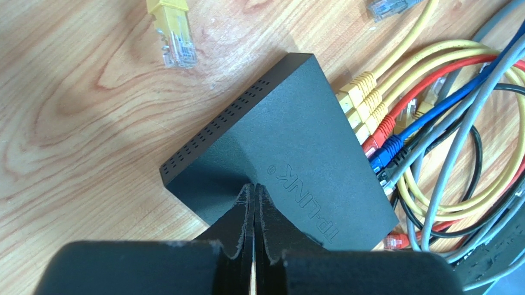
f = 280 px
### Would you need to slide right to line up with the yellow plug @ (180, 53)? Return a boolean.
False

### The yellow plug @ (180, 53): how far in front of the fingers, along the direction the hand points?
Roughly 0.7 inches

